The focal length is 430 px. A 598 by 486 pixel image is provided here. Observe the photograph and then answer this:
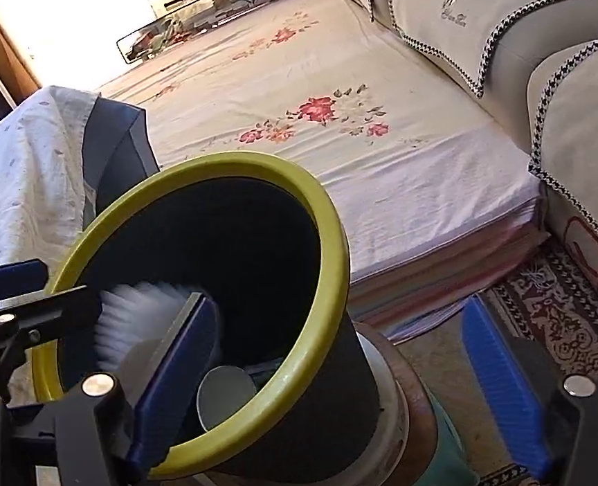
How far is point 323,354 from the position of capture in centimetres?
19.2

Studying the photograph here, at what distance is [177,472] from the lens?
174 mm

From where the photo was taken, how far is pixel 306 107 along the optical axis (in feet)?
4.046

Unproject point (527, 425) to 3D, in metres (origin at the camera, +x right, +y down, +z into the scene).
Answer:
(0.043, 0.037, 0.070)

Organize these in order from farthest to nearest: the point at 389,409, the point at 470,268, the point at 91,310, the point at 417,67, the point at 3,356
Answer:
the point at 417,67, the point at 470,268, the point at 389,409, the point at 91,310, the point at 3,356

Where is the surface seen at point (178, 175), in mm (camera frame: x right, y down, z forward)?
(-95, -51, 324)

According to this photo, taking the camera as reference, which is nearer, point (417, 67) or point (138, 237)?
point (138, 237)

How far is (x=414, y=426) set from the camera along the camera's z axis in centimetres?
43.8

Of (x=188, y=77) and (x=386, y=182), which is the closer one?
(x=386, y=182)

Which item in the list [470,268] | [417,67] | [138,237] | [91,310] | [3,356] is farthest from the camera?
[417,67]

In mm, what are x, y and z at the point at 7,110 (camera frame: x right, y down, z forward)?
(-1809, -734, 2062)

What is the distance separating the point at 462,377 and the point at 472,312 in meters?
0.756

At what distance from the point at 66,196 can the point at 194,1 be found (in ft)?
7.410

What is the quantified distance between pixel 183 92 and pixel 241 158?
1.545 m

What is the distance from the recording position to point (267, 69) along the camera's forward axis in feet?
4.978

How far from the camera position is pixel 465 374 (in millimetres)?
770

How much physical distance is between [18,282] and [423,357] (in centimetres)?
77.5

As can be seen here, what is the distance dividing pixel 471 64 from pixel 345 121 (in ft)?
1.334

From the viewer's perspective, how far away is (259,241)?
1.101ft

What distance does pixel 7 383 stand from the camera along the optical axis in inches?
4.61

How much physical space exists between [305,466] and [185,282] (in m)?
0.190

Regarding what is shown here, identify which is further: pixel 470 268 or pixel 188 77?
pixel 188 77

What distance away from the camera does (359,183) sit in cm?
93.6
